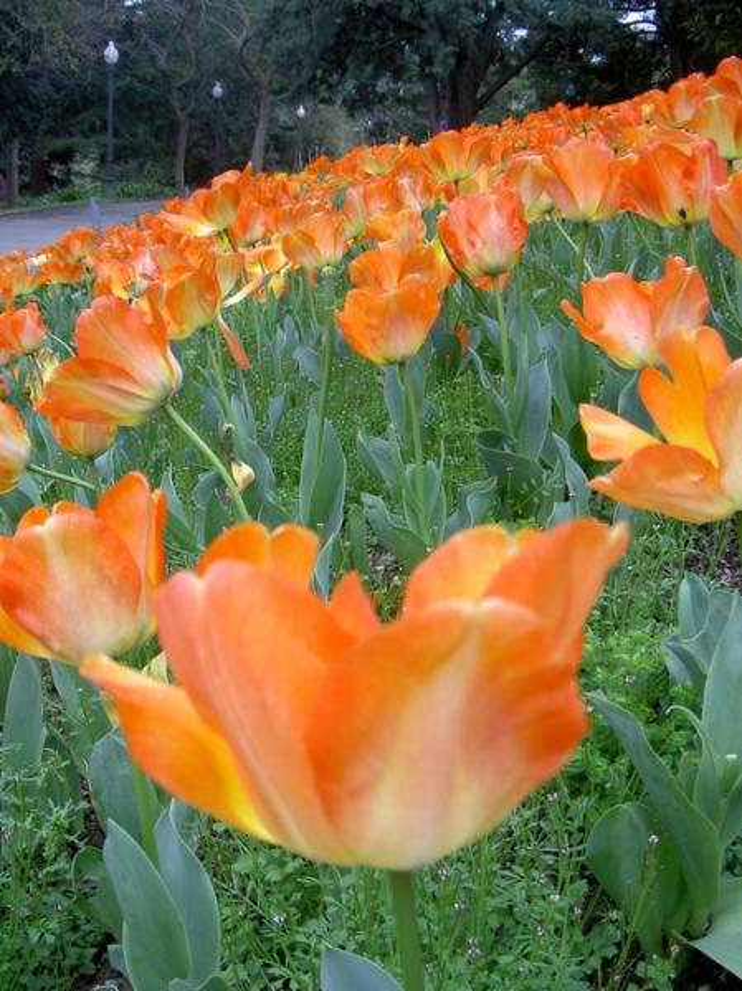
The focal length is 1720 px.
Looking through the camera, the tulip petal at (256, 681) is about 34.1 centimetres away.
From the lens, the orange tulip at (371, 694) is about 33.9 centimetres away.
